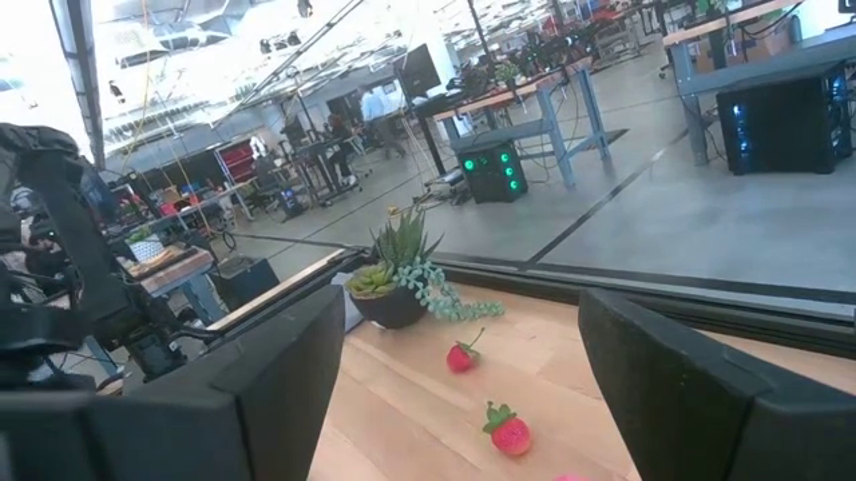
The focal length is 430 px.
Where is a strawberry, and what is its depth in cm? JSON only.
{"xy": [506, 428], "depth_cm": 31.6}
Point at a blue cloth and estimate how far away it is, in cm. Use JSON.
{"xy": [372, 104], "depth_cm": 407.4}
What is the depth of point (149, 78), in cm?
357.3
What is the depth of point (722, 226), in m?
2.168
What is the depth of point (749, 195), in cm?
232.6
